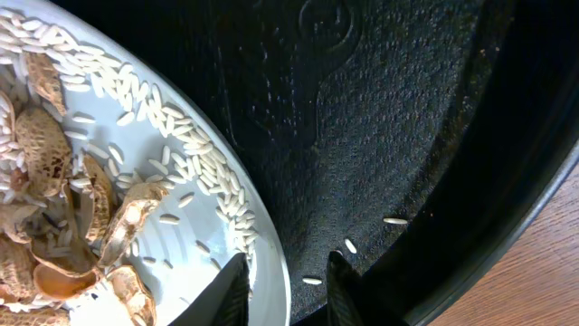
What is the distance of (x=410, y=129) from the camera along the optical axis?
0.301 ft

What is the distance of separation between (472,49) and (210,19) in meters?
0.073

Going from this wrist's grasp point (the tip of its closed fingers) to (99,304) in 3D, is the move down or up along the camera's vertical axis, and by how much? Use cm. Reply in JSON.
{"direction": "down", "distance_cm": 2.5}

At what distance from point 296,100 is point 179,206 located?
54 mm

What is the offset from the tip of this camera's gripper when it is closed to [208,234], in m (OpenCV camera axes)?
(-0.028, -0.008, 0.010)

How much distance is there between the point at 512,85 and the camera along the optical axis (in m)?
0.080

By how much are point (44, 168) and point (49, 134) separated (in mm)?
11

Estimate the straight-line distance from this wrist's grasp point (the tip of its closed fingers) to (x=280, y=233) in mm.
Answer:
18

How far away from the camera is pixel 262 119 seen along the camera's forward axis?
3.67 inches

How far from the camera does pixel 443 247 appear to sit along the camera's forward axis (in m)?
0.095

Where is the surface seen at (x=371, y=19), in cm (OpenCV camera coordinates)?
(2.2, -3.9, 7.9)

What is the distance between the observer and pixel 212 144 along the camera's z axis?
0.089m

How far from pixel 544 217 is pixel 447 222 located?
37 millimetres

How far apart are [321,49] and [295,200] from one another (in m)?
0.051

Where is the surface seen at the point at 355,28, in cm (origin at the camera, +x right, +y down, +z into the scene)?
(1.8, -3.7, 8.0)

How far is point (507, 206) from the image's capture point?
0.082 m

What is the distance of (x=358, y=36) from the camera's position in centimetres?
8.1

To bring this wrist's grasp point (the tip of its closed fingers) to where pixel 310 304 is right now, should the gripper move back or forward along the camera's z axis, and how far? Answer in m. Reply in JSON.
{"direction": "forward", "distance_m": 0.030}

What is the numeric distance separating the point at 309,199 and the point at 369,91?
42mm

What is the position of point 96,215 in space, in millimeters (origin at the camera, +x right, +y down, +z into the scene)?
(-65, 17, 98)

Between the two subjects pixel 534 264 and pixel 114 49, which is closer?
pixel 114 49

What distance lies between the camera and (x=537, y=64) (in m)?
0.075

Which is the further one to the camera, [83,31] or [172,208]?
[172,208]

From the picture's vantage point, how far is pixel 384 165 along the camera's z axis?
0.097 meters
